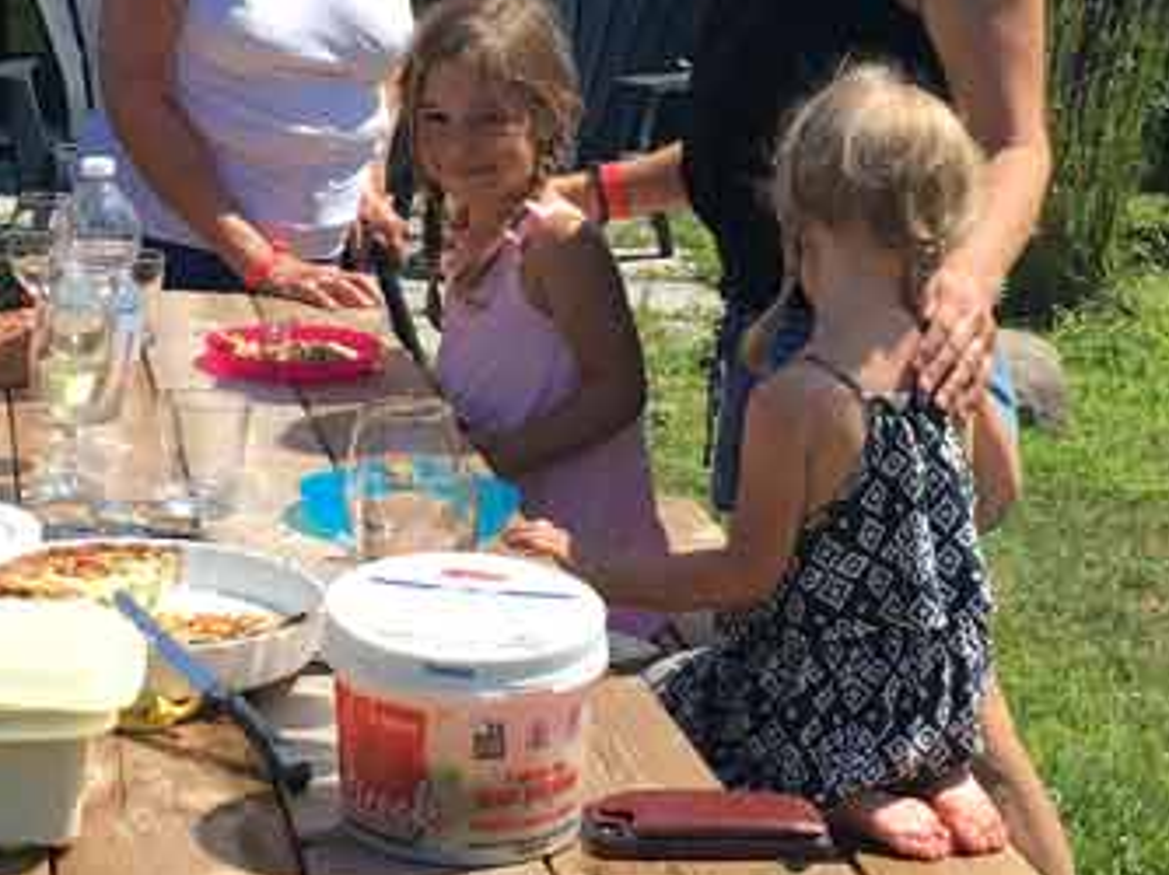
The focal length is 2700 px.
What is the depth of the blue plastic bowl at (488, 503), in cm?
266.0
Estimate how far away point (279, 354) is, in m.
3.365
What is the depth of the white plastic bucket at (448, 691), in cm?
199.1
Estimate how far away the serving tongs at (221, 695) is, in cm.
219.9
